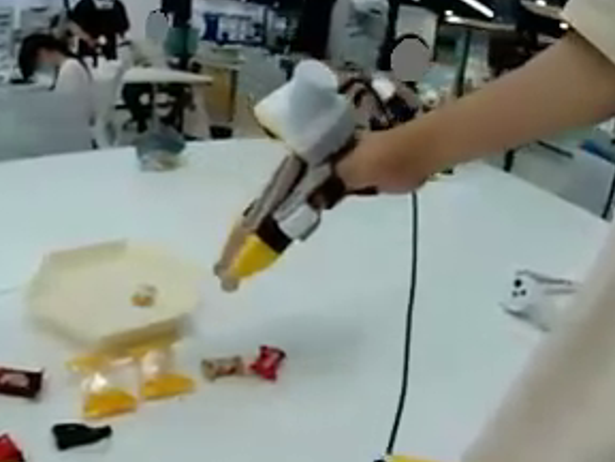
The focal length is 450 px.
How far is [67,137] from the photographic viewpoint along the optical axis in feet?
3.798

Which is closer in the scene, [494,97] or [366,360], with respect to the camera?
[494,97]

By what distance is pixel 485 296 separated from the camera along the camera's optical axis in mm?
719

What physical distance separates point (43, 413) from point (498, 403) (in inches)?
19.18

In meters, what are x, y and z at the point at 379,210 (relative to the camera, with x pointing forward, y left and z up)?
(0.996, -0.159, 0.045)

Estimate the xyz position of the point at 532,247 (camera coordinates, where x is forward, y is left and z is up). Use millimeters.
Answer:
(994, -547, -29)

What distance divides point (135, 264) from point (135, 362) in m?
0.197

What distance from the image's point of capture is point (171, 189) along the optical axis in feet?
2.958

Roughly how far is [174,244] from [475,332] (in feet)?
1.546

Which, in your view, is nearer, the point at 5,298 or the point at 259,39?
the point at 5,298

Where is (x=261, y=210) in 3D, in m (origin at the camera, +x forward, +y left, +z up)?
(0.419, 0.042, 0.019)

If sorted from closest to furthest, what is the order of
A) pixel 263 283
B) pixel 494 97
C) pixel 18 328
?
pixel 494 97 < pixel 18 328 < pixel 263 283

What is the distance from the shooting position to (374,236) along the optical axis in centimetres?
85.7

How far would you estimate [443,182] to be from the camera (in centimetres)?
135.6

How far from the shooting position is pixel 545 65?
344 millimetres

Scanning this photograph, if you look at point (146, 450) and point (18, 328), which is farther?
point (18, 328)

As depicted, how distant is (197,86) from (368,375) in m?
3.497

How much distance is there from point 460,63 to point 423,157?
5970 millimetres

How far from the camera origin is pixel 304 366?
479 mm

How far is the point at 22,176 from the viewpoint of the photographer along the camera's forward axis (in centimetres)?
84.6

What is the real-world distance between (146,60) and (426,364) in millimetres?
3996

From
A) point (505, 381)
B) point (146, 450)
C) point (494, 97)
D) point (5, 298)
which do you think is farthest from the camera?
point (505, 381)

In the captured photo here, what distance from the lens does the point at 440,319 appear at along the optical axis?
62.3 centimetres
